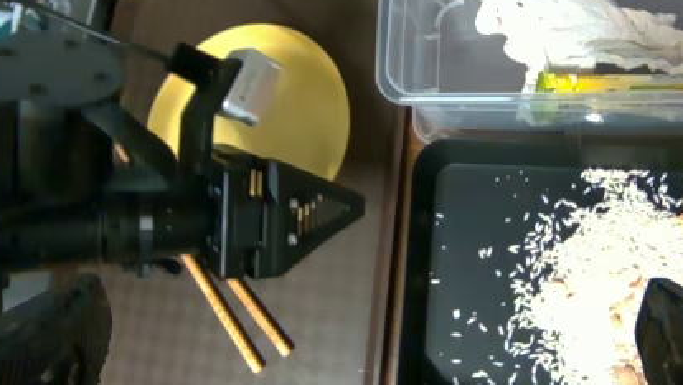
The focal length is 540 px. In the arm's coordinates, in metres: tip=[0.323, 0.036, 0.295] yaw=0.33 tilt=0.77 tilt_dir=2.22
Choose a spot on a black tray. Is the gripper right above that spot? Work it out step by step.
Black tray: pixel (461, 202)
Spot straight below the gripper: (493, 299)
Offset right in the picture ≈ -0.019 m
Offset up in the picture ≈ 0.068 m
Picture right, in the arm's axes = (cos(yaw), sin(yaw)) = (cos(0.33), sin(0.33)) = (0.946, 0.324)
Picture up, in the arm's axes = (-sin(yaw), cos(yaw)) = (-0.324, 0.946)
Move = offset right × picture right + offset up × picture up = -0.019 × (0.946, 0.324) + 0.068 × (-0.324, 0.946) = (-0.040, 0.058) m
Target = tip + move = (0.323, 0.036) + (-0.040, 0.058) = (0.283, 0.094) m
Distance to move = √((-0.040)² + 0.058²) = 0.070 m
Lined up (within 0.02 m)? 0.070 ≥ 0.02, so no
